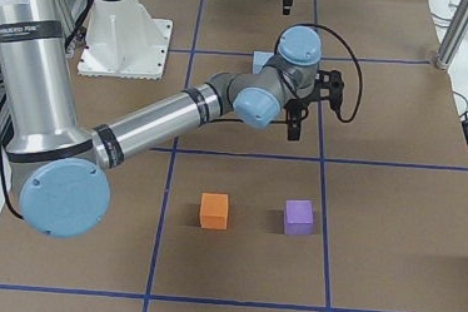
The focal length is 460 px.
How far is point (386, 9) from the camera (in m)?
1.606
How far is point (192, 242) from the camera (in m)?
1.092
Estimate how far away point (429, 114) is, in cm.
132.5
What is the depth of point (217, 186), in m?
1.185
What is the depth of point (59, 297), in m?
1.016
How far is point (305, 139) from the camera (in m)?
1.271
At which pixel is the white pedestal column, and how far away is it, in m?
(122, 36), 1.364 m
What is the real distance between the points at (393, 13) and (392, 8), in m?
0.035
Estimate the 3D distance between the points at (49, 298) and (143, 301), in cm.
20.6
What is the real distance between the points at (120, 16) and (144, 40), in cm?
13.3
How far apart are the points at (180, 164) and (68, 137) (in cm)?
60.5
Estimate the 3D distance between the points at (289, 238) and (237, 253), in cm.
13.0
